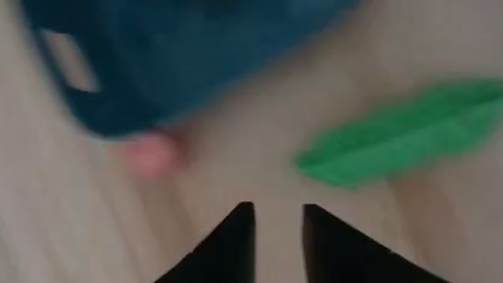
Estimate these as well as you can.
(1) Need to align with the tupperware near [205, 46]: what's my horizontal and vertical correction?
1) 3.1 centimetres left and 4.0 centimetres up
2) 3.1 centimetres right and 4.0 centimetres up
3) 3.1 centimetres left and 4.0 centimetres down
4) 3.1 centimetres right and 4.0 centimetres down
Solution: 1
(2) Distance the end effector must still advance to come level with the tupperware near [205, 46]?
1) 3.9 centimetres
2) 12.2 centimetres
3) 6.9 centimetres
Solution: 2
